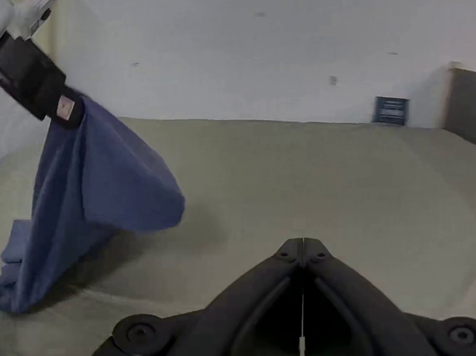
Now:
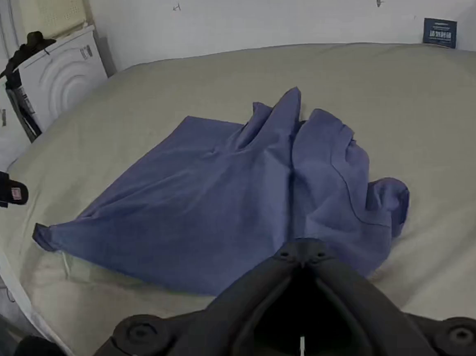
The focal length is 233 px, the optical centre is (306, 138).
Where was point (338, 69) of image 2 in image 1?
[287, 156]
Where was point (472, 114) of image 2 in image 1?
[422, 207]
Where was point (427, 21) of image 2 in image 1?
[379, 99]
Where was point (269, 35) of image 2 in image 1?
[222, 107]
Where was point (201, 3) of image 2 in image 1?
[160, 64]
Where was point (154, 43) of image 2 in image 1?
[110, 96]
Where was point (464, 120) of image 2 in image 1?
[413, 216]
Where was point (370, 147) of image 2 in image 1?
hidden
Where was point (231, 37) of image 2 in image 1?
[185, 104]
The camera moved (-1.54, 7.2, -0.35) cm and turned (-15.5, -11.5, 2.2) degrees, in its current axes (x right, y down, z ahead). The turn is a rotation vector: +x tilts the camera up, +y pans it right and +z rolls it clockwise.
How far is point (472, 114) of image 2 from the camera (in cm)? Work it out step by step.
Match in image 1: (422, 207)
Lens distortion: too large to triangulate
Depth ≈ 42.3 cm
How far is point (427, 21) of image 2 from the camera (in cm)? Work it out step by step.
Match in image 1: (379, 99)
Lens distortion: too large to triangulate
Depth ≈ 90.0 cm
